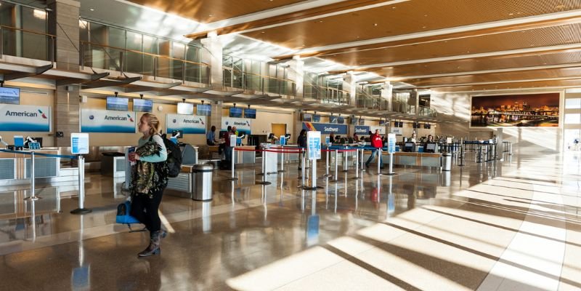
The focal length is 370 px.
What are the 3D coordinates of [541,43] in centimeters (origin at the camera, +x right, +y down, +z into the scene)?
(1282, -521, 1889)

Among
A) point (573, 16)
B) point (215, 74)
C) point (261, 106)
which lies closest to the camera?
point (573, 16)

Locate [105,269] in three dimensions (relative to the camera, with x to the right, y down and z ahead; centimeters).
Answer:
(-195, 131, 390)

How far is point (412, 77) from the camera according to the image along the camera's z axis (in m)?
31.2

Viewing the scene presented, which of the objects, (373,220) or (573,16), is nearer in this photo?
(373,220)

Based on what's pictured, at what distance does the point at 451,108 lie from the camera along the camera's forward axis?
149ft

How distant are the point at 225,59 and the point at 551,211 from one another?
1816 cm

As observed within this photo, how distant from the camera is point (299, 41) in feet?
61.7

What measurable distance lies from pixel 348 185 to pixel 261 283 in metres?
7.60

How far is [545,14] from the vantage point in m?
14.5

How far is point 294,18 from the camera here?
48.3 ft

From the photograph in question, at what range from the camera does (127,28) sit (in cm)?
1716

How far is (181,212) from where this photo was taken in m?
6.88

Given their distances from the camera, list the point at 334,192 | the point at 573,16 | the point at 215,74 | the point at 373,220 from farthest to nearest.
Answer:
the point at 215,74 → the point at 573,16 → the point at 334,192 → the point at 373,220

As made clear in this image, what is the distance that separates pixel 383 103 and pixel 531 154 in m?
15.5

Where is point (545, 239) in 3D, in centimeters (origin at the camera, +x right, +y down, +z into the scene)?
(373, 138, 542)

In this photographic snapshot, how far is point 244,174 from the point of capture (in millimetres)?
13422

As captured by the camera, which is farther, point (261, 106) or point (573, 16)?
point (261, 106)

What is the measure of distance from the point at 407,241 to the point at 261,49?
56.9ft

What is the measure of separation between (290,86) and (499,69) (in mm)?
15872

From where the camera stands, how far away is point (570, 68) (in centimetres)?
2680

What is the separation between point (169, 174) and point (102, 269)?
121 centimetres
